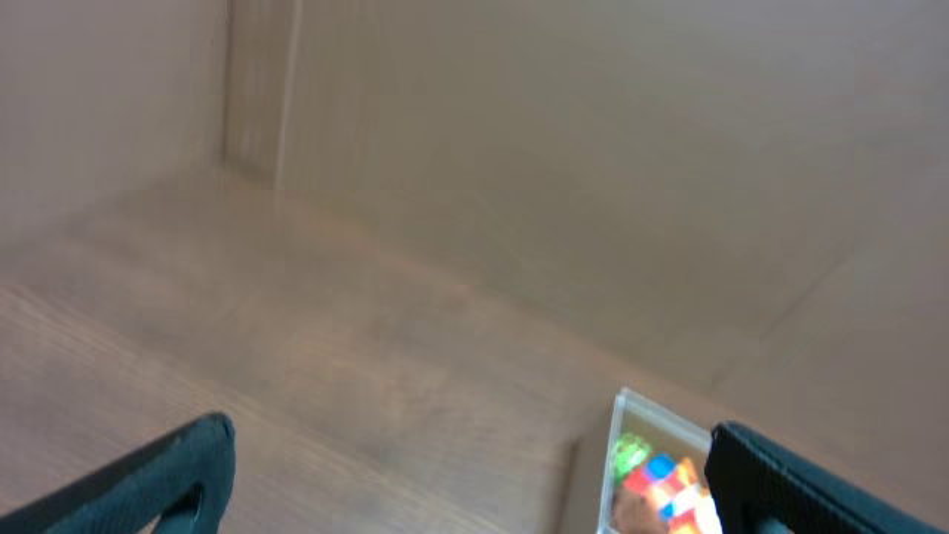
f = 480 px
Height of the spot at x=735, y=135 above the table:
0.37 meters.
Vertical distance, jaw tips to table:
0.39 meters.
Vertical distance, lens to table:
0.47 meters.
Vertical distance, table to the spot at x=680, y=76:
0.40 meters.
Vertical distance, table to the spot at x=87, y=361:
0.00 meters.
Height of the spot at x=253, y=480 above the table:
0.00 meters.
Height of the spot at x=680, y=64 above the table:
0.41 meters.
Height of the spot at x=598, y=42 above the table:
0.40 meters.
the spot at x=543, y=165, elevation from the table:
0.23 meters.
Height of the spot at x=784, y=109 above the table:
0.42 meters.
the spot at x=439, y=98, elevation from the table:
0.25 meters.
